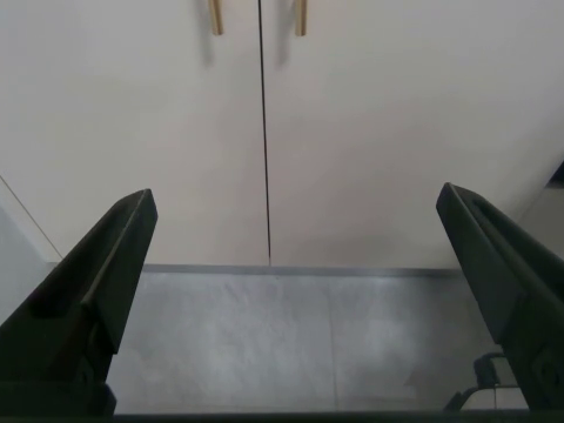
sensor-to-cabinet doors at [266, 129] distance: 469mm.
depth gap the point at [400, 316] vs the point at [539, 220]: 144mm.
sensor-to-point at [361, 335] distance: 726mm.
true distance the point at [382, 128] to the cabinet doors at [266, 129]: 141mm.
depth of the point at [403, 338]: 725mm.
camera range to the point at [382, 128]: 474mm.
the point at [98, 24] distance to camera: 367mm.
